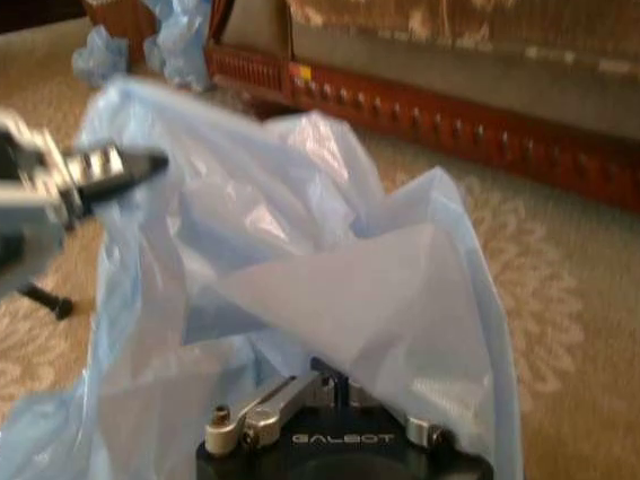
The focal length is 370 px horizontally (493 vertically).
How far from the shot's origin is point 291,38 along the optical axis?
2.600 feet

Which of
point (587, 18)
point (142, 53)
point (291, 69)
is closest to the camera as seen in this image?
point (587, 18)

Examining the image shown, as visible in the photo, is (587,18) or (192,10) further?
(192,10)

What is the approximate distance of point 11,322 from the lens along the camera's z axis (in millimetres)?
646

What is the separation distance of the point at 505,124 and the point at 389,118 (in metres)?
0.208

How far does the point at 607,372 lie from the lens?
0.530 metres

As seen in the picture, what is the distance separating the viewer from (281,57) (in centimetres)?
81.9

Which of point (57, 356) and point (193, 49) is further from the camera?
point (193, 49)

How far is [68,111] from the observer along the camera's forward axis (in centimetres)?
110.4

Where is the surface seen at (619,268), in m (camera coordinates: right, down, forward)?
(0.506, 0.036, 0.628)

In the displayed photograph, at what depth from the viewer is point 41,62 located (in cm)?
133.8

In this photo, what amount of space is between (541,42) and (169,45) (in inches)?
37.28

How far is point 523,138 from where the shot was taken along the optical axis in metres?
0.624

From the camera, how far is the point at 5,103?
1161 millimetres

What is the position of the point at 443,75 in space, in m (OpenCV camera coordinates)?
(0.218, -0.219, 0.656)

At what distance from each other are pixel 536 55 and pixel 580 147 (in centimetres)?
16.9

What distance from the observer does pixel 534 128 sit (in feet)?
2.007

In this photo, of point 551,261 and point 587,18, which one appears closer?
point 587,18

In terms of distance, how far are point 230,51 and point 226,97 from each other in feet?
0.743

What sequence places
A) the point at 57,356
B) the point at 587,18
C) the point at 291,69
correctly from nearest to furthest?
the point at 587,18, the point at 57,356, the point at 291,69

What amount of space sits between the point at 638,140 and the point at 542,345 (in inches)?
10.44

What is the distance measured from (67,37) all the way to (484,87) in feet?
5.296

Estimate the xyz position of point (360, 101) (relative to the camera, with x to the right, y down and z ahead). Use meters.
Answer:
(0.083, -0.213, 0.755)
